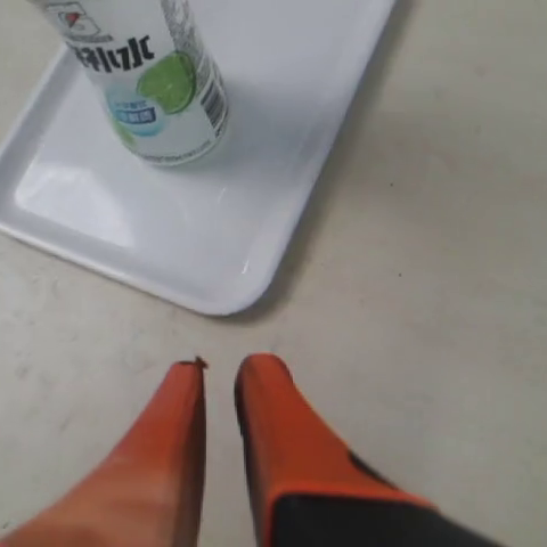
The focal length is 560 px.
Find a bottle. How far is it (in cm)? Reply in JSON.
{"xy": [139, 50], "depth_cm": 26.0}
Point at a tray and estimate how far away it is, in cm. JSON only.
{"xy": [195, 234], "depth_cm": 33.7}
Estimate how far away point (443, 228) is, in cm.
31.9
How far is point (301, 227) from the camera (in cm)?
33.4
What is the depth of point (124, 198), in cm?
35.6
